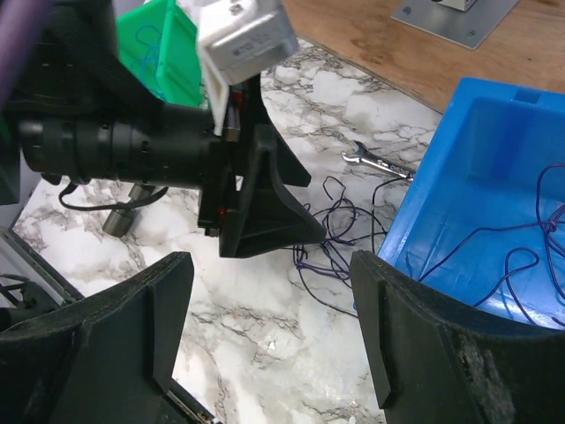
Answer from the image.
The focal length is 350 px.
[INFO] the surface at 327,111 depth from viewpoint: 15.0 inches
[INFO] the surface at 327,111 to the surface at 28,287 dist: 19.0 inches
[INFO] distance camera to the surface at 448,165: 8.2 inches
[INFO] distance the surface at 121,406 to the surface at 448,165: 8.0 inches
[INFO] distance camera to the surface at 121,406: 3.4 inches
